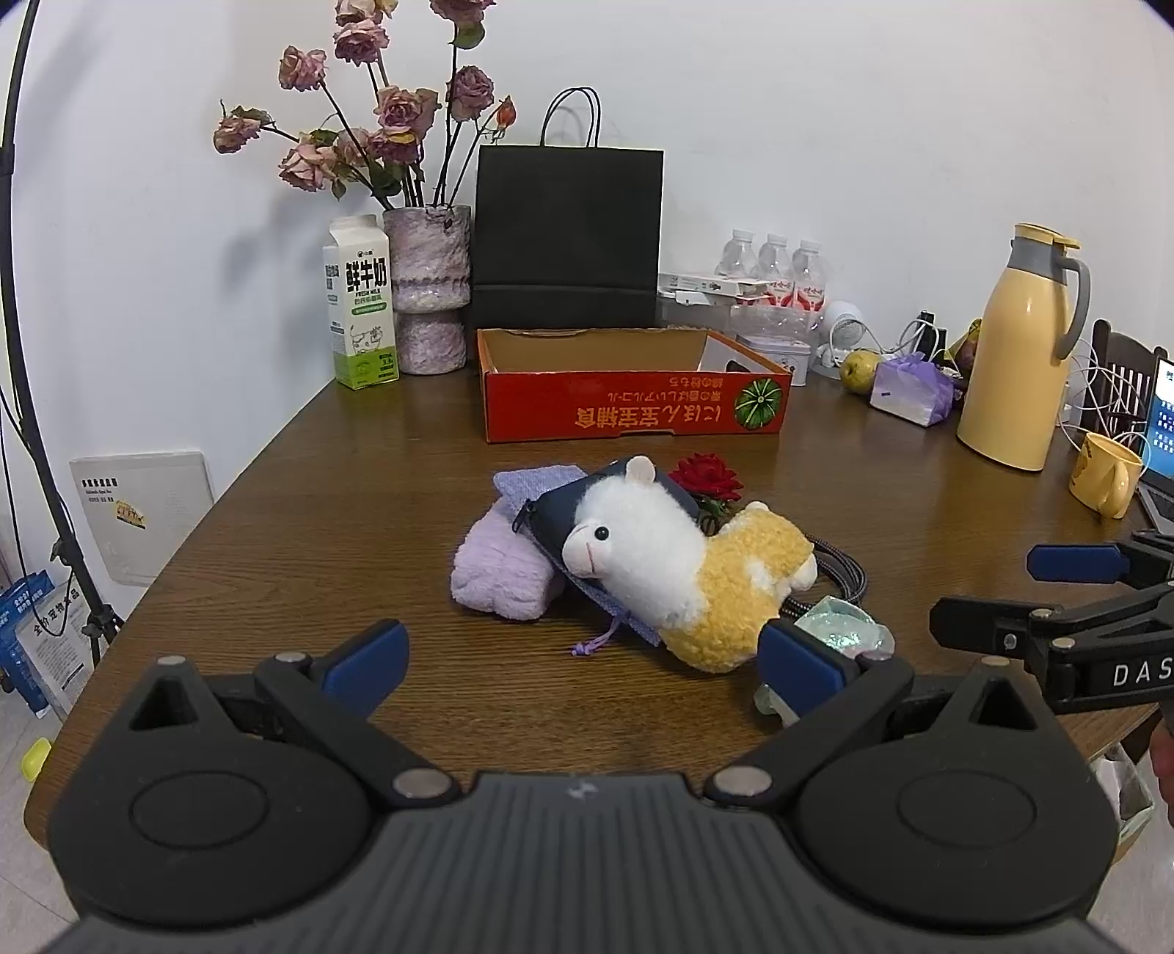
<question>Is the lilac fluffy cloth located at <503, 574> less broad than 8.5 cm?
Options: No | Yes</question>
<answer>Yes</answer>
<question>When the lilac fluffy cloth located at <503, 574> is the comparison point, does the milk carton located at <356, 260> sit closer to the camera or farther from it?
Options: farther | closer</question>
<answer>farther</answer>
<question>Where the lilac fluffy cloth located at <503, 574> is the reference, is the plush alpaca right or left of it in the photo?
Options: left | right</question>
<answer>right</answer>
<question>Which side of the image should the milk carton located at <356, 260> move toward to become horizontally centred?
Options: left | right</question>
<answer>right</answer>
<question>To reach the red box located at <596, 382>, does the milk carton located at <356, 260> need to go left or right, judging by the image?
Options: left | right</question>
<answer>right</answer>
